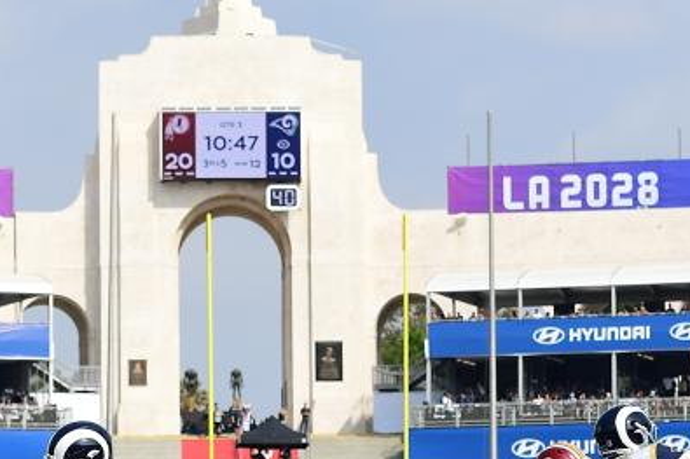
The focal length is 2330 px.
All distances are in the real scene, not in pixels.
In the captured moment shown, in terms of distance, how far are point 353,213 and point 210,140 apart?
5565 mm

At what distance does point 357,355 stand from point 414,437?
6.26 m

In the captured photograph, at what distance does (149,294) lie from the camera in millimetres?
78816

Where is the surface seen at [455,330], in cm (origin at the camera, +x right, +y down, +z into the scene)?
(359, 330, 7576)

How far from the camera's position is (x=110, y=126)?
79.6m

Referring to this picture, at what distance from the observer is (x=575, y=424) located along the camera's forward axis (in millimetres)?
71724

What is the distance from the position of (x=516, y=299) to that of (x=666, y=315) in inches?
272

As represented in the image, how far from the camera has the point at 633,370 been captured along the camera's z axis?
74.4m

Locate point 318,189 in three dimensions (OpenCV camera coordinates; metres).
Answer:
(-0.89, -1.37, 79.38)

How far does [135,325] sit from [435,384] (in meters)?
10.5

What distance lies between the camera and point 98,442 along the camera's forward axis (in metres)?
14.4

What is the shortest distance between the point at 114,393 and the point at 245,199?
8.05m

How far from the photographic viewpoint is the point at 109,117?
79.7 m

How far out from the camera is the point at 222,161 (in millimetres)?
78839

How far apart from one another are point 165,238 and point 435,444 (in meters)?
12.6

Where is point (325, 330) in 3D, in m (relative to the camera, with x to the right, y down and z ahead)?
(-0.66, 3.46, 79.30)

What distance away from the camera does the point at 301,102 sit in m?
79.6

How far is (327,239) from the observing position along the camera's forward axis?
261 feet
